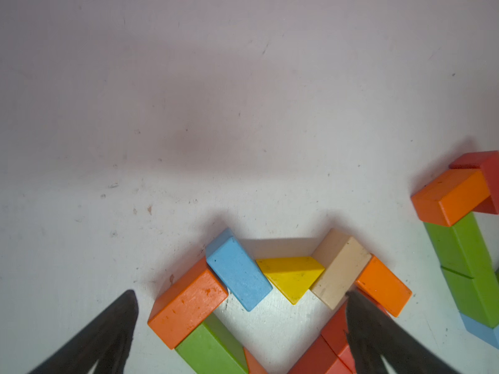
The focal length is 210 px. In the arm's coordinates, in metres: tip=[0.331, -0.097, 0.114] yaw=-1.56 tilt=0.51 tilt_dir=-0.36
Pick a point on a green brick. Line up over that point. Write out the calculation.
Green brick: at (211, 351)
Going straight down, the gripper lands at: (219, 250)
Gap right in the picture: about -0.007 m
Gap up in the picture: about -0.077 m
Picture right, in the arm's axes = (cos(yaw), sin(yaw)) = (cos(-1.56), sin(-1.56)) = (0.011, -1.000)
Picture up, in the arm's axes = (-sin(yaw), cos(yaw)) = (1.000, 0.011)
Move = gap right * picture right + gap up * picture up = -0.007 * (0.011, -1.000) + (-0.077) * (1.000, 0.011) = (-0.077, 0.006) m
Target = tip + move = (0.331, -0.097) + (-0.077, 0.006) = (0.254, -0.091) m
Length of the move = sqrt((-0.077)^2 + 0.006^2) = 0.077 m
Lined up already (within 0.02 m)? 0.077 >= 0.02, so no
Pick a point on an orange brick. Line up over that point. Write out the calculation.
Orange brick: at (194, 296)
Going straight down, the gripper lands at: (219, 250)
Gap right in the picture: about -0.020 m
Gap up in the picture: about -0.034 m
Picture right, in the arm's axes = (cos(yaw), sin(yaw)) = (cos(-1.56), sin(-1.56)) = (0.011, -1.000)
Picture up, in the arm's axes = (-sin(yaw), cos(yaw)) = (1.000, 0.011)
Move = gap right * picture right + gap up * picture up = -0.020 * (0.011, -1.000) + (-0.034) * (1.000, 0.011) = (-0.034, 0.020) m
Target = tip + move = (0.331, -0.097) + (-0.034, 0.020) = (0.297, -0.077) m
Length of the move = sqrt((-0.034)^2 + 0.020^2) = 0.039 m
Lined up already (within 0.02 m)? 0.039 >= 0.02, so no
